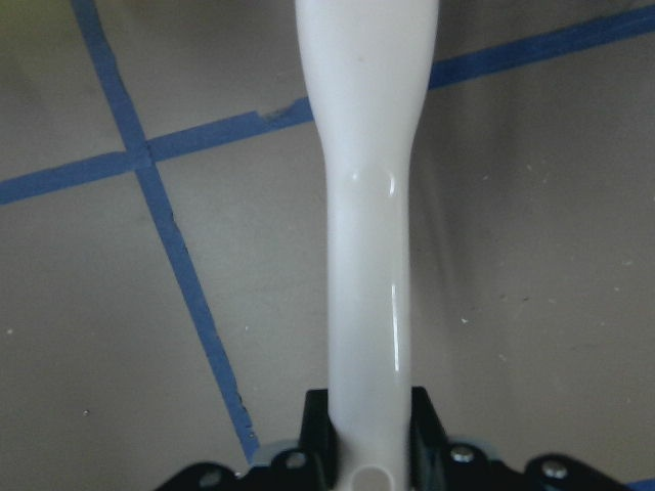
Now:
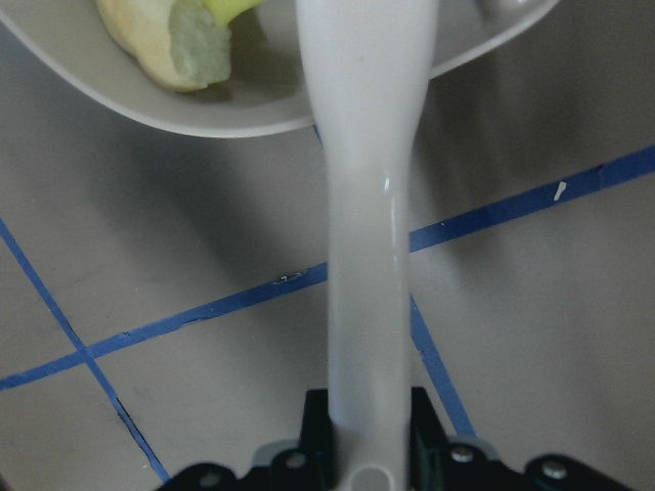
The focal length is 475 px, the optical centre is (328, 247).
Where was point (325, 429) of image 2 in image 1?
on the gripper
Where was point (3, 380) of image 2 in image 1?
out of view
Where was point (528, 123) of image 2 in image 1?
out of view
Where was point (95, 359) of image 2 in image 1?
out of view
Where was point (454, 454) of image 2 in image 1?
on the gripper
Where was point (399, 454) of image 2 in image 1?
moved
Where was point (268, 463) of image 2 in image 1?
on the gripper
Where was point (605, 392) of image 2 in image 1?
out of view
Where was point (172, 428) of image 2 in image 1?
out of view
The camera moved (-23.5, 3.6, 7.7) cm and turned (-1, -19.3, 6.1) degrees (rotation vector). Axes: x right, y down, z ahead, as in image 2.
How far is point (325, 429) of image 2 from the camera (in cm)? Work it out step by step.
Match in image 1: it moves with the camera, so can't triangulate
Depth by eye: about 13.2 cm
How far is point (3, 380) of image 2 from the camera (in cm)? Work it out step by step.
Match in image 1: out of view, so can't triangulate
Depth by eye: about 39.0 cm
